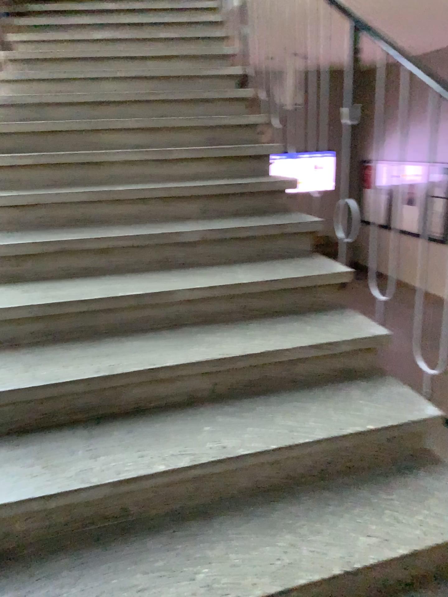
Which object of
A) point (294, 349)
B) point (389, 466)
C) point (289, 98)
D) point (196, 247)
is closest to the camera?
point (389, 466)

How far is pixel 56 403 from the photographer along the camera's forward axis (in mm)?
1530

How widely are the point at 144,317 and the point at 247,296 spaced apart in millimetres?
402

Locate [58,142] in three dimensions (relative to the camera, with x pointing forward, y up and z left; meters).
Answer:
(2.62, 0.79, 0.87)

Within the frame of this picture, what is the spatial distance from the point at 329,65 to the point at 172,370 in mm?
1335

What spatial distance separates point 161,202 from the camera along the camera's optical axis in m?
2.35

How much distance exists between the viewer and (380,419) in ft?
4.92

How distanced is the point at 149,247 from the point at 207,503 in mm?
1076

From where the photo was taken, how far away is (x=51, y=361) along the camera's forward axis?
1.61 m

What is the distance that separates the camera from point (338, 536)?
1.26 metres

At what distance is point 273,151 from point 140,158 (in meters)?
0.70

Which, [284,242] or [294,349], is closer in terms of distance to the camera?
[294,349]

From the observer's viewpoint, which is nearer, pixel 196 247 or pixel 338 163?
pixel 338 163

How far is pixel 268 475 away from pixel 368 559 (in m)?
0.35

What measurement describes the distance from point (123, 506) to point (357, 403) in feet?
2.54

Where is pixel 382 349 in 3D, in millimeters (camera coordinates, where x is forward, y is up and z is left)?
(1868, -218, -602)

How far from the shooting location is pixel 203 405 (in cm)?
163

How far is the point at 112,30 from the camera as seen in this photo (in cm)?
365

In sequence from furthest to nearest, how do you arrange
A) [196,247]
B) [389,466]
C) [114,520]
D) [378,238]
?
[196,247], [378,238], [389,466], [114,520]

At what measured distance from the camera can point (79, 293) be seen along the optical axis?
1.79 meters

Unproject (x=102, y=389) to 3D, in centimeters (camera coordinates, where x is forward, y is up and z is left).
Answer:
(155, -31, 38)

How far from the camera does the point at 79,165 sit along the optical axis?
251cm
